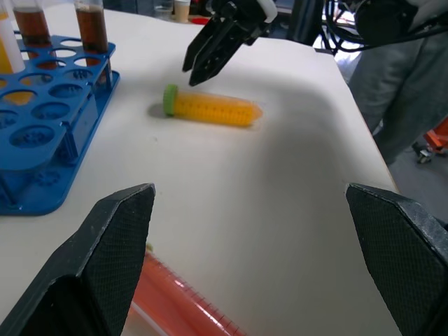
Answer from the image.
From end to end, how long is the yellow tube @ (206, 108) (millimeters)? It's about 110 millimeters long.
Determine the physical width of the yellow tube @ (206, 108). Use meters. That'd be about 0.032 meters.
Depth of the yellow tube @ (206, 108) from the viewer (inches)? Roughly 12.6 inches from the viewpoint.
